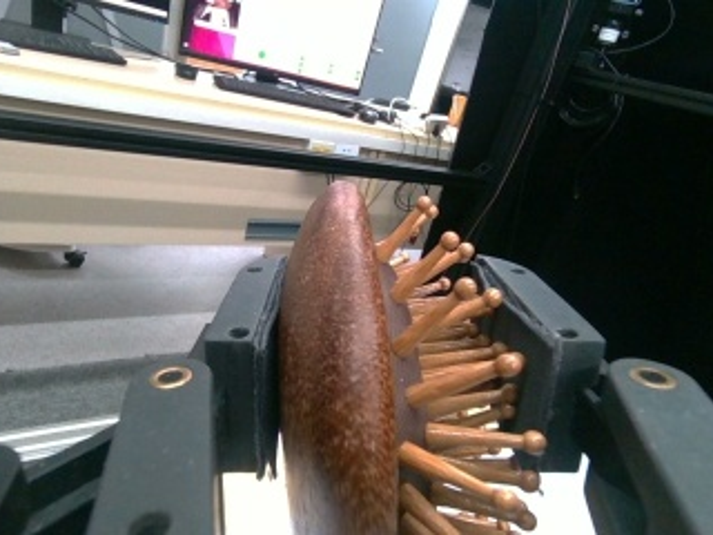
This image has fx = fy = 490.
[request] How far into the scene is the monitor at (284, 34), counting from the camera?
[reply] Maybe 148.3cm.
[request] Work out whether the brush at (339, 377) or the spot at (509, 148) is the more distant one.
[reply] The spot at (509, 148) lies farther out.
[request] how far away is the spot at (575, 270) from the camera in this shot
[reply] 139.2cm, roughly.
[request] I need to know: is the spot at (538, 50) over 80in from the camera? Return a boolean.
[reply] False
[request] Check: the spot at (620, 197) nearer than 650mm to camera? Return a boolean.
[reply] False
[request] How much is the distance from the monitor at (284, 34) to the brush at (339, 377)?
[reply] I get 160.9cm.
